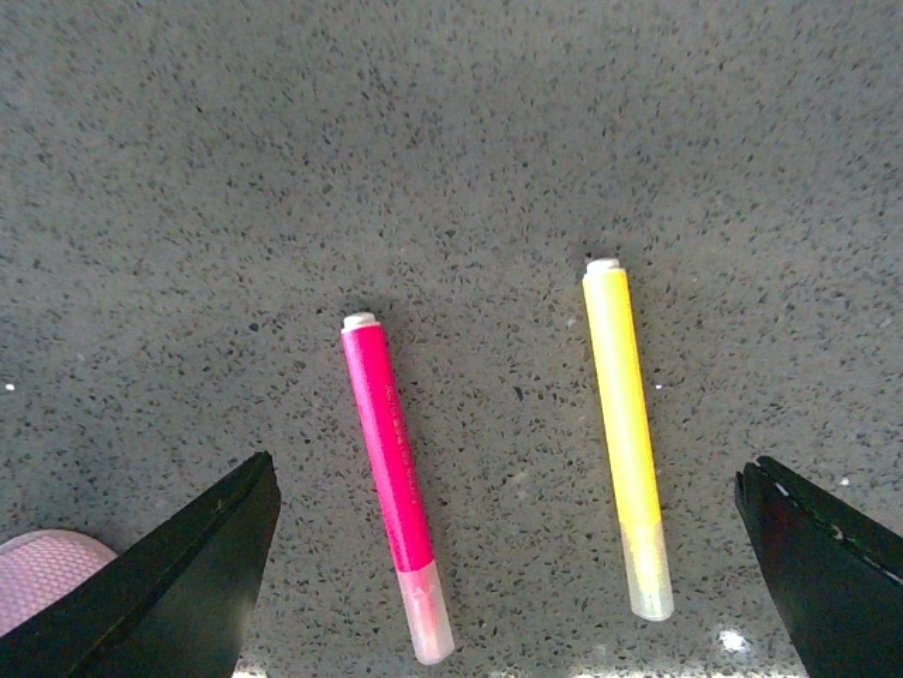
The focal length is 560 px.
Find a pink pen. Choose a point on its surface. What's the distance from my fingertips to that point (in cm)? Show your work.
Where the fingertips would meet: pixel (496, 472), depth ≈ 10.0 cm
Pink pen: pixel (364, 342), depth ≈ 20.1 cm
Ahead = object depth - fingertip depth = 20.1 - 10.0 = 10.1 cm
Right of the fingertips ≈ -3.9 cm
Down from the fingertips ≈ -2.4 cm
Straight-line distance = sqrt(ahead^2 + right^2 + down^2) = sqrt(10.1^2 + (-3.9)^2 + (-2.4)^2) = 11.1 cm
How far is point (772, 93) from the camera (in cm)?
20.2
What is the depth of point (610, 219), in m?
0.206
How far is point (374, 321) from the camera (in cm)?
20.7
